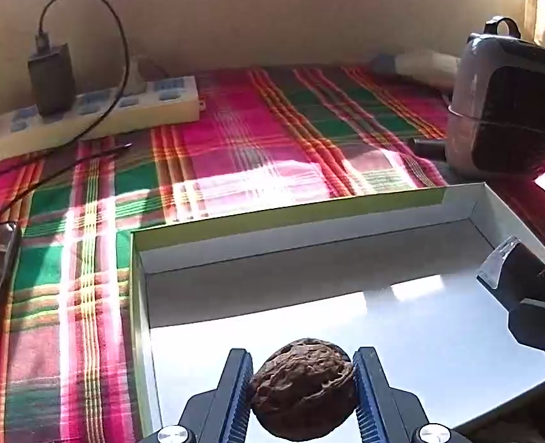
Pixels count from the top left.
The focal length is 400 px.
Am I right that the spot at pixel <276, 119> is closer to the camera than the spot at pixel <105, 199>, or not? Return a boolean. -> False
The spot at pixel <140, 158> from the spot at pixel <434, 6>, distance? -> 49.5 centimetres
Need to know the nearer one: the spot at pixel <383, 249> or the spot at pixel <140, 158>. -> The spot at pixel <383, 249>
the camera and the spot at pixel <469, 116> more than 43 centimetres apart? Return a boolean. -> False
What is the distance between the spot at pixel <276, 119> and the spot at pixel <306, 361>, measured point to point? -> 33.0 centimetres
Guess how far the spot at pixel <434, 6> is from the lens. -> 51.6 centimetres
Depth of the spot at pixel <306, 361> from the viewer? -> 10.3 centimetres
